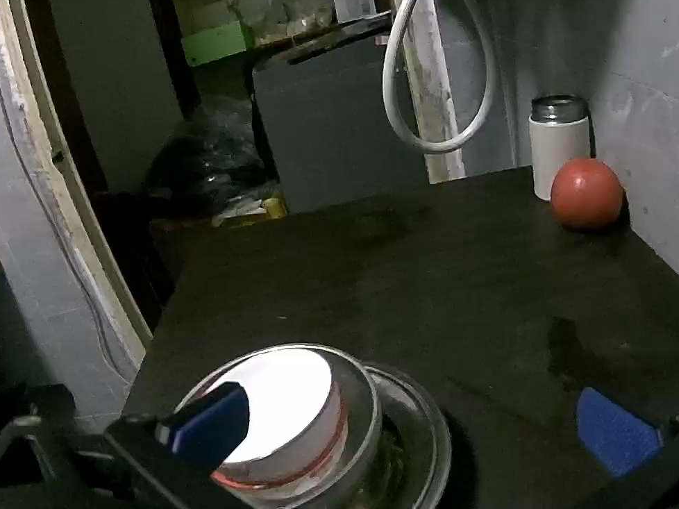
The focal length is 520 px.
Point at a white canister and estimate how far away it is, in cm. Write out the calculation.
Pixel: (559, 142)
Opposite edges: (530, 149), (593, 144)
Span in the image = sqrt((593 - 530)^2 + (149 - 144)^2) = 63 px
Actual span ≈ 6.8 cm
Depth = focal length * actual span / span in the image = 520 * 6.8 / 63 = 56.1 cm
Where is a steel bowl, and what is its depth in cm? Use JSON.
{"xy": [361, 447], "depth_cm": 23.3}
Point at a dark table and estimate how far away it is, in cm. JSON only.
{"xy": [478, 302], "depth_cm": 41.9}
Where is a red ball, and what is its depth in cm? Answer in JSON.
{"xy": [586, 196], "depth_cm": 45.4}
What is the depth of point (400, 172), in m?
1.277
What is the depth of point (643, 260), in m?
0.422
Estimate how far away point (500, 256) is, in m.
0.473
